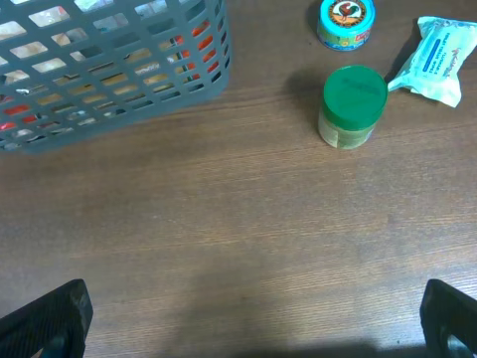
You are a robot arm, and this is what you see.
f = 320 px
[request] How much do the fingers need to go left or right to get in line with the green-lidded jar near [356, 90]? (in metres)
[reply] 0.101 metres right.
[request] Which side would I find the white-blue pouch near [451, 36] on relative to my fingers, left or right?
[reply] Right.
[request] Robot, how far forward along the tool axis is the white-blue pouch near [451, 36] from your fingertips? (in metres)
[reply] 0.363 metres.
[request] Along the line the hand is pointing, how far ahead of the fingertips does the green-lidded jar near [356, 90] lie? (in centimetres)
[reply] 27.3 centimetres.
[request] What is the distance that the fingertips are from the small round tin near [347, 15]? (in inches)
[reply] 17.0 inches.
